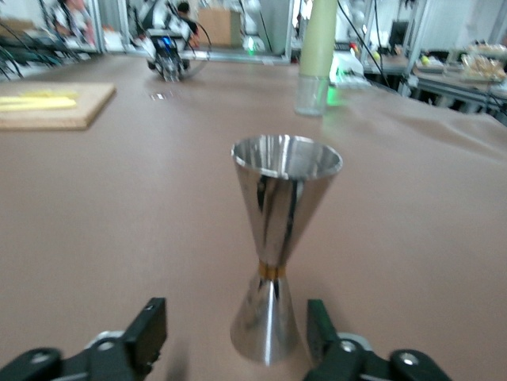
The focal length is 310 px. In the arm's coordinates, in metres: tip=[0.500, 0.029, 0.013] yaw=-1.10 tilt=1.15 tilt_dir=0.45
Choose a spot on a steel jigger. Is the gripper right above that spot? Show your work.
Steel jigger: pixel (280, 237)
Going straight down, the gripper lands at: (236, 310)
Error right in the picture ~ 0.020 m
Error up in the picture ~ -0.001 m
Picture right, in the arm's axes = (cos(yaw), sin(yaw)) = (cos(-1.10), sin(-1.10)) = (0.454, -0.891)
Picture up, in the arm's axes = (-sin(yaw), cos(yaw)) = (0.891, 0.454)
Move = error right * picture right + error up * picture up = 0.020 * (0.454, -0.891) + (-0.001) * (0.891, 0.454) = (0.008, -0.018) m
Target = tip + move = (0.500, 0.029) + (0.008, -0.018) = (0.508, 0.011) m
Length of the move = sqrt(0.008**2 + (-0.018)**2) = 0.01970 m
Lined up (within 0.02 m)? 0.01970 < 0.02, so yes
